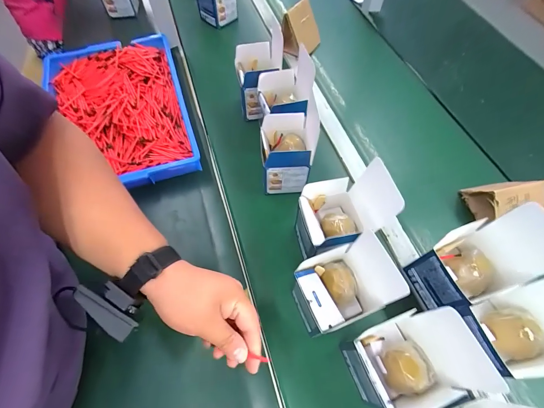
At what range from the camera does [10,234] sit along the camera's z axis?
20.7 cm

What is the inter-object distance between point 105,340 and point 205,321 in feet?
0.804

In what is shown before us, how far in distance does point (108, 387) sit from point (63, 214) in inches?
11.07

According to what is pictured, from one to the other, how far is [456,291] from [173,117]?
1.969ft

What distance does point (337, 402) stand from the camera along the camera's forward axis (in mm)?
415

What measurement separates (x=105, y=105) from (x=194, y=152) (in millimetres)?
235

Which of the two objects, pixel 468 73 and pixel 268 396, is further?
pixel 468 73

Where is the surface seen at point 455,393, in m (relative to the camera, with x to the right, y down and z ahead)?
(0.198, 0.204, 0.301)

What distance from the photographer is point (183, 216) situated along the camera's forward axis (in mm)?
527

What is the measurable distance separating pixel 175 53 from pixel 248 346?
0.722m

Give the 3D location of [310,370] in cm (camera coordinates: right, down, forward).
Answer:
(5.9, 25.7, 43.2)

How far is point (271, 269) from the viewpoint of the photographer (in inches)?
22.09

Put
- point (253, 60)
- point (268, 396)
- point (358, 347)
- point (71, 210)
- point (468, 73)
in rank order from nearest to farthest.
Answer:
1. point (71, 210)
2. point (358, 347)
3. point (268, 396)
4. point (253, 60)
5. point (468, 73)

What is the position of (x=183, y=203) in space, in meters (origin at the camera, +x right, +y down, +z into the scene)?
(-0.172, -0.001, 0.539)

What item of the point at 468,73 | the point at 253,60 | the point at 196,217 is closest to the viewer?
the point at 196,217

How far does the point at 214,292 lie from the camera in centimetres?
29.2

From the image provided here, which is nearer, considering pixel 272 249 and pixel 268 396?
pixel 268 396

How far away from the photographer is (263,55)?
60.8 centimetres

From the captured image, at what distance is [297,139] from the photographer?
0.502m

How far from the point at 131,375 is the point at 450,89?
2.953ft

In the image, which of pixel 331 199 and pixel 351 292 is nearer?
pixel 351 292

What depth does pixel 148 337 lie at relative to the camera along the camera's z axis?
435 millimetres

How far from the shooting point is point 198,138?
58.3cm
